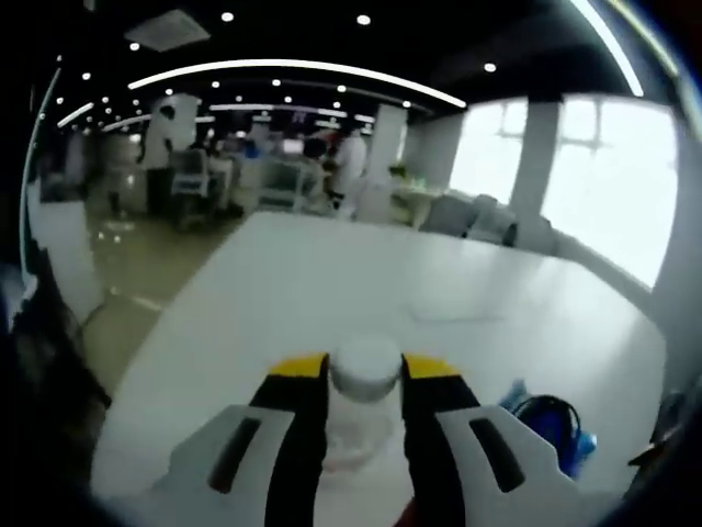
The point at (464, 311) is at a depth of 47 centimetres.
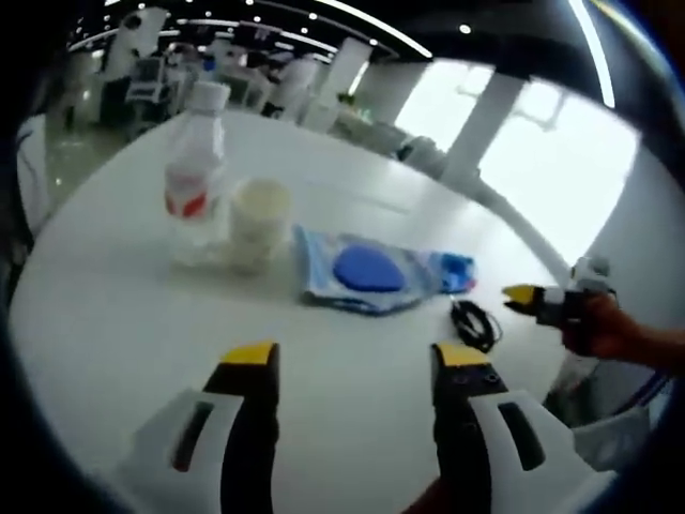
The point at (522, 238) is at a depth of 195 centimetres.
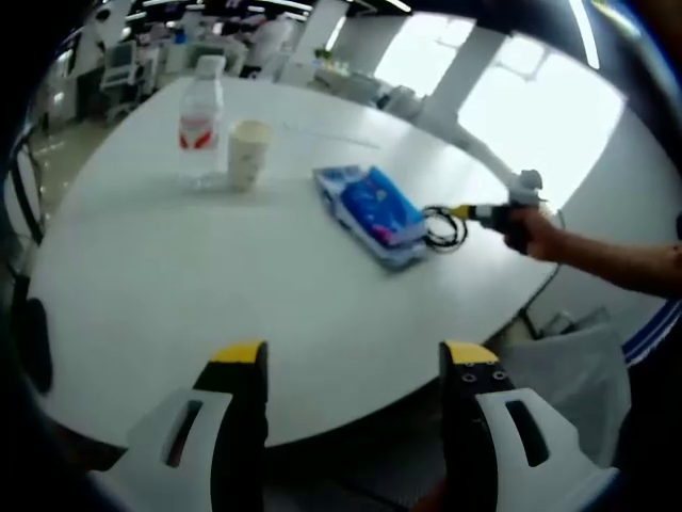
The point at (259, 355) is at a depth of 9 centimetres.
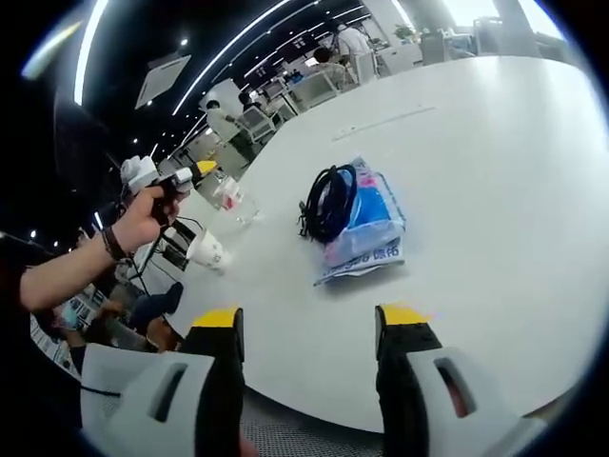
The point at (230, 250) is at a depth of 43 centimetres.
